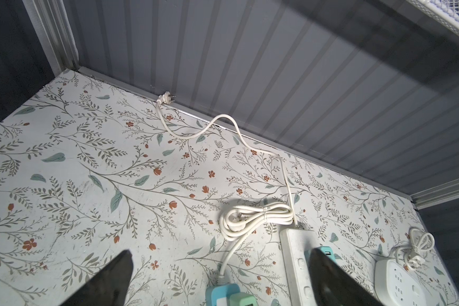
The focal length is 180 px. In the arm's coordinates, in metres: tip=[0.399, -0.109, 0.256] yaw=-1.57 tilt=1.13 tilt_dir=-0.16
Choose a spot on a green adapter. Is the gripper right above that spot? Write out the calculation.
Green adapter: pixel (243, 305)
Where the gripper would land: (169, 287)
Gap right in the picture ≈ 0.092 m
Gap up in the picture ≈ -0.022 m
Picture right, in the arm's axes = (cos(yaw), sin(yaw)) = (cos(-1.57), sin(-1.57)) = (0.001, -1.000)
Picture up, in the arm's axes = (-sin(yaw), cos(yaw)) = (1.000, 0.001)
Move = gap right × picture right + gap up × picture up = 0.092 × (0.001, -1.000) + (-0.022) × (1.000, 0.001) = (-0.022, -0.092) m
Target = tip + move = (0.399, -0.109) + (-0.022, -0.092) = (0.377, -0.201) m
Distance to move = √((-0.022)² + (-0.092)²) = 0.095 m
Lined up (within 0.02 m)? 0.095 ≥ 0.02, so no
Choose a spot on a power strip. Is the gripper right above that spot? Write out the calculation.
Power strip: pixel (299, 241)
Where the gripper would land: (169, 287)
Gap right in the picture ≈ 0.246 m
Gap up in the picture ≈ 0.072 m
Picture right, in the arm's axes = (cos(yaw), sin(yaw)) = (cos(-1.57), sin(-1.57)) = (0.001, -1.000)
Picture up, in the arm's axes = (-sin(yaw), cos(yaw)) = (1.000, 0.001)
Move = gap right × picture right + gap up × picture up = 0.246 × (0.001, -1.000) + 0.072 × (1.000, 0.001) = (0.072, -0.246) m
Target = tip + move = (0.399, -0.109) + (0.072, -0.246) = (0.471, -0.355) m
Distance to move = √(0.072² + (-0.246)²) = 0.256 m
Lined up (within 0.02 m)? 0.256 ≥ 0.02, so no
